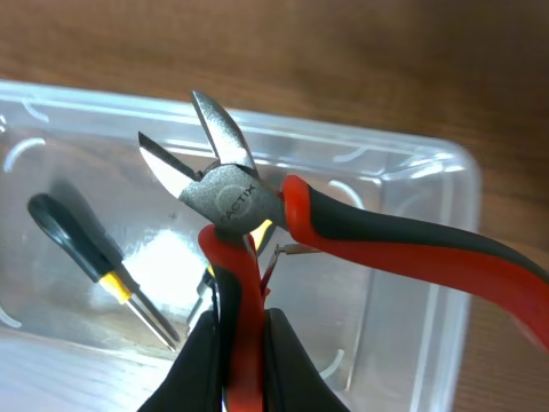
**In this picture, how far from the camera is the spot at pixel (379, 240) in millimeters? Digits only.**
81

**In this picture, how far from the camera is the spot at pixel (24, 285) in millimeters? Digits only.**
264

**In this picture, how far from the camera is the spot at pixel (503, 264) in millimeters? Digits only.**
85

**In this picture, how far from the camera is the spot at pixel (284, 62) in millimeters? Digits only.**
263

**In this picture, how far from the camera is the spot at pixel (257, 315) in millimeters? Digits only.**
86

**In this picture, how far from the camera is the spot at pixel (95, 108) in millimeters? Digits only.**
240

